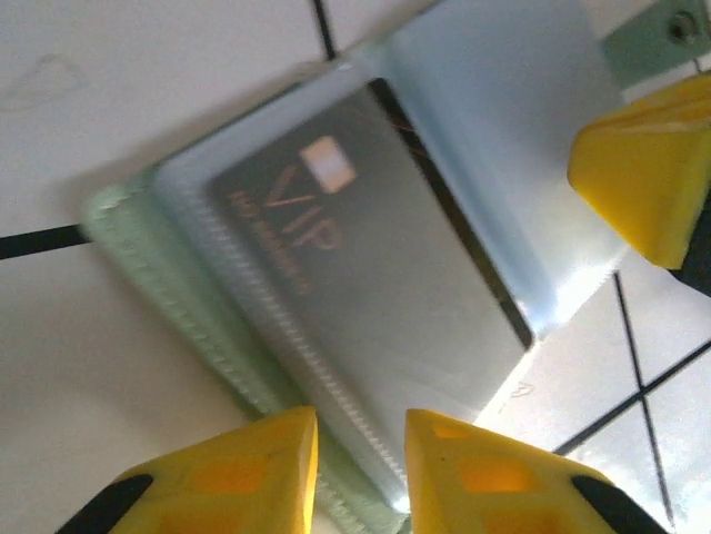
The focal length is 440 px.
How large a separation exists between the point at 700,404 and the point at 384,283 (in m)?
0.174

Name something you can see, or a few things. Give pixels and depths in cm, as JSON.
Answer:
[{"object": "card holder", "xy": [500, 146], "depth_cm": 12.4}, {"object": "grey card", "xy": [367, 279], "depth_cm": 10.2}]

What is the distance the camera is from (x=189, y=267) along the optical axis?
92 mm

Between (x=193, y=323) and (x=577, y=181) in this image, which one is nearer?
(x=193, y=323)

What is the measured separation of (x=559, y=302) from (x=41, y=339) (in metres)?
0.130

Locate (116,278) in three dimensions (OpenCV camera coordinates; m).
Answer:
(-0.047, 0.002, 0.087)

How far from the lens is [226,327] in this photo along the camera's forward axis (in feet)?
0.309

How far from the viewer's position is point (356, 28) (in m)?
0.118

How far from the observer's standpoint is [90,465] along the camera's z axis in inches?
3.27

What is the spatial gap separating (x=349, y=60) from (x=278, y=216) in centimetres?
4.7

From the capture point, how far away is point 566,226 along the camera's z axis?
0.135 m

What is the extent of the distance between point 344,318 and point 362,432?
0.026m

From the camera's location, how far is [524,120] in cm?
13.0

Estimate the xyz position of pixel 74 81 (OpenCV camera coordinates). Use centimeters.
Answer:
(-5.5, -3.7, 8.6)

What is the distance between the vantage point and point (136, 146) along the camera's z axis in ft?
0.298

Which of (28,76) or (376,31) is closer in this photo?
(28,76)

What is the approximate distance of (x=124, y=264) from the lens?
8.8cm

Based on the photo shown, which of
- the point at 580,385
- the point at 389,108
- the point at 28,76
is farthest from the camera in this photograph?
the point at 580,385
